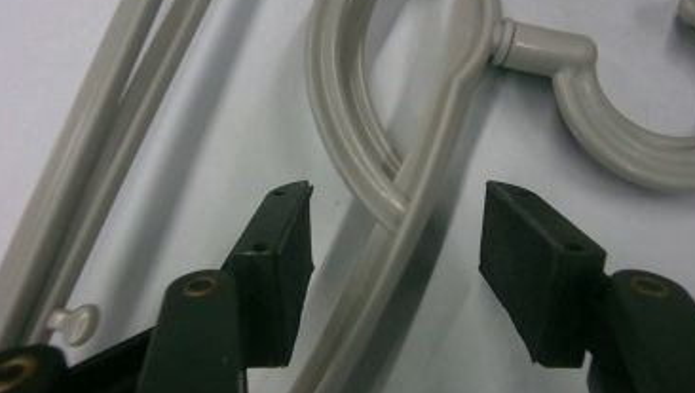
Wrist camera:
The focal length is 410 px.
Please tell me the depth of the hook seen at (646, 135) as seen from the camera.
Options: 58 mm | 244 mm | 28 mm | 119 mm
119 mm
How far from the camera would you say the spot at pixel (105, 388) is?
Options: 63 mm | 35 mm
63 mm
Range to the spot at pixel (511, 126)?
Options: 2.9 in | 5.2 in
5.2 in
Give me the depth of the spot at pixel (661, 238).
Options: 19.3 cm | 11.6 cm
11.6 cm
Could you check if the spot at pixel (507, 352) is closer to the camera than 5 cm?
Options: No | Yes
No
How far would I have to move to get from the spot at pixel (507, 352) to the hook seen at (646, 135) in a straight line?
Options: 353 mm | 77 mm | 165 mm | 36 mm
77 mm
